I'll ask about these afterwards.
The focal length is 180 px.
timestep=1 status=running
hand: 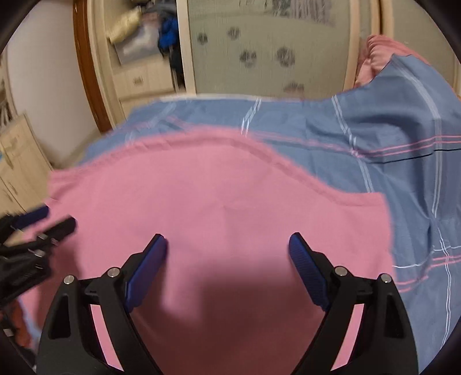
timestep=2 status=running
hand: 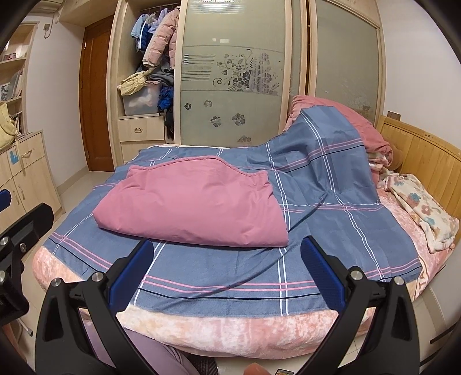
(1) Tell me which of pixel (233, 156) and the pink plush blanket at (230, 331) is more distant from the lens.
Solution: It's pixel (233, 156).
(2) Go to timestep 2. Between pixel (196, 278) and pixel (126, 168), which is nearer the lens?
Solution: Pixel (196, 278) is closer.
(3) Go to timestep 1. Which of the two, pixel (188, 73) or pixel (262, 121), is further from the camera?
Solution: Farther: pixel (188, 73)
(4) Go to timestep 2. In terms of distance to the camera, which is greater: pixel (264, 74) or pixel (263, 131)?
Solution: Pixel (263, 131) is the farther one.
